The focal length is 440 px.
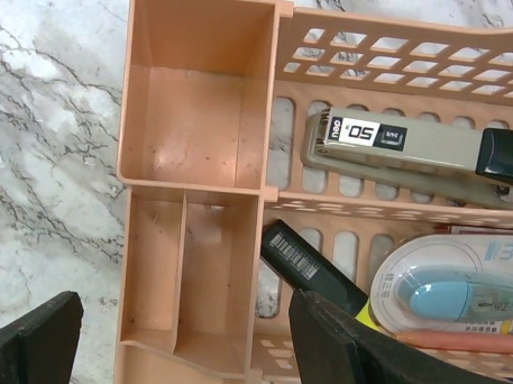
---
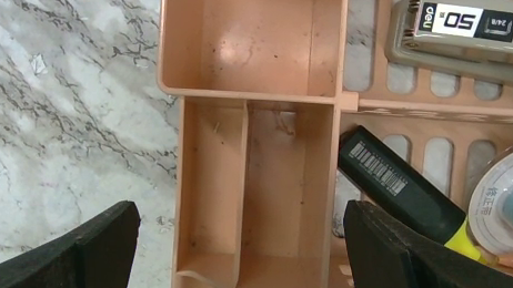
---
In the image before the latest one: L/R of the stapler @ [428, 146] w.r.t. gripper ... right
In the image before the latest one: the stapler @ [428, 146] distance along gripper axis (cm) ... 10.7
